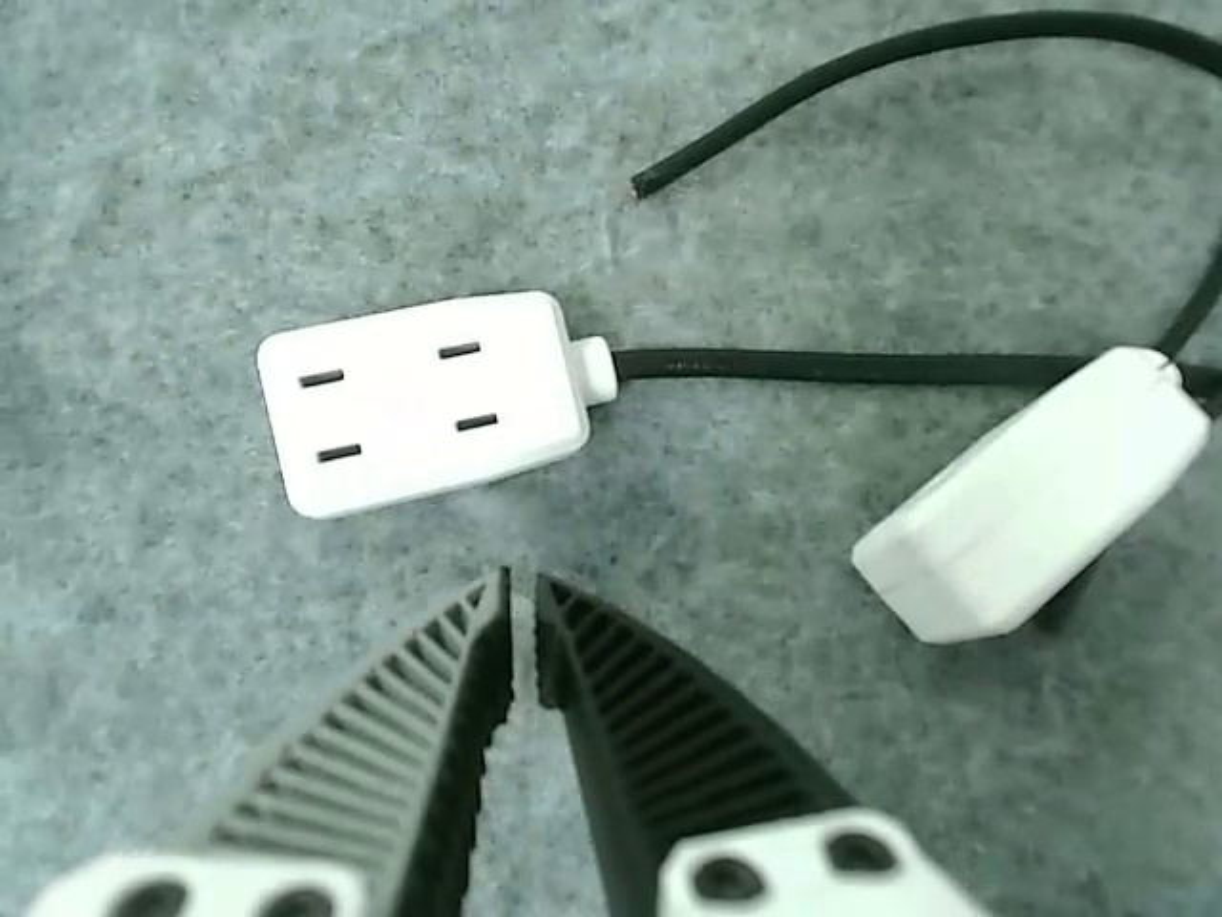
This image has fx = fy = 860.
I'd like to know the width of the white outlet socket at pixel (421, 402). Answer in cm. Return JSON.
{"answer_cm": 2.9}
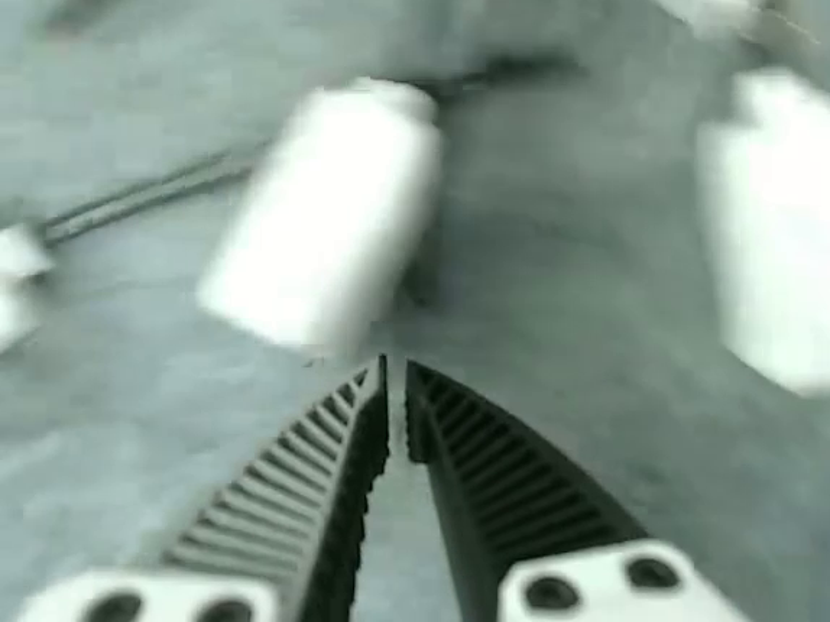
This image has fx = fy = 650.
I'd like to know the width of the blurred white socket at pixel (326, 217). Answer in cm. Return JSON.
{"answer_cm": 4.0}
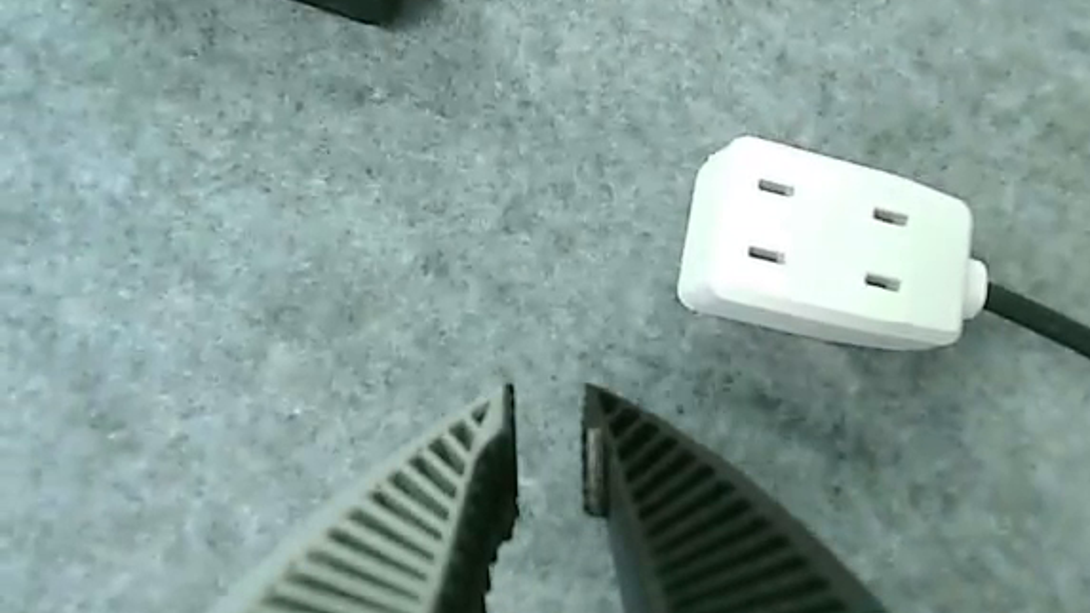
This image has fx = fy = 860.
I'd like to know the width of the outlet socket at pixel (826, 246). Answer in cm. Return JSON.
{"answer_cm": 3.1}
